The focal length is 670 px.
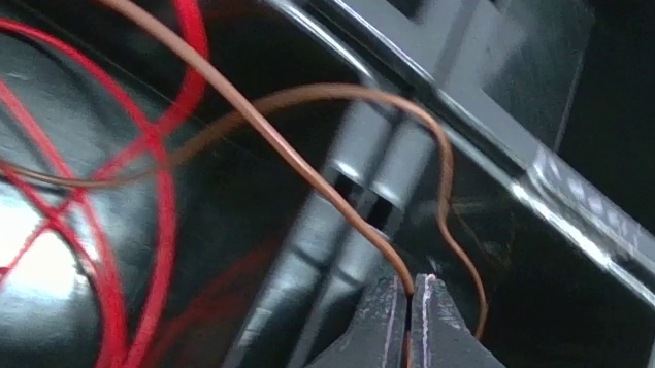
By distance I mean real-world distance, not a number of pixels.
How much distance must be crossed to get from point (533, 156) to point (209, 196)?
0.314 ft

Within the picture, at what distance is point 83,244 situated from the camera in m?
0.187

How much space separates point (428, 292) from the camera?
0.429 ft

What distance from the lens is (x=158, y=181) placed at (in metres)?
0.199

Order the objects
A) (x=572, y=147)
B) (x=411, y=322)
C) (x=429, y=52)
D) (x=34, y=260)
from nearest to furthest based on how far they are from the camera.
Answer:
(x=411, y=322) → (x=429, y=52) → (x=34, y=260) → (x=572, y=147)

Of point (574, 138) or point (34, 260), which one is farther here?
point (574, 138)

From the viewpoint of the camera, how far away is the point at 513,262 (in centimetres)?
20.1

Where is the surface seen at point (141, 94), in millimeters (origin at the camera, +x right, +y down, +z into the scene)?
(-52, -25, 200)

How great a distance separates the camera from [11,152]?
7.17 inches

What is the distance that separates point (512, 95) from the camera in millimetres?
278

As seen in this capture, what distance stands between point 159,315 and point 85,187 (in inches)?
1.60

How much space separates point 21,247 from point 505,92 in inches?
7.46

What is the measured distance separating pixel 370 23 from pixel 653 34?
0.206m

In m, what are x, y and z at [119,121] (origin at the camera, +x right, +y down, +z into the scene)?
(-0.058, -0.017, 0.196)

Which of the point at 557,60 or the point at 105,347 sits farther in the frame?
the point at 557,60

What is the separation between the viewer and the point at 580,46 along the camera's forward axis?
11.97 inches

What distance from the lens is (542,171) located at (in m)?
0.166
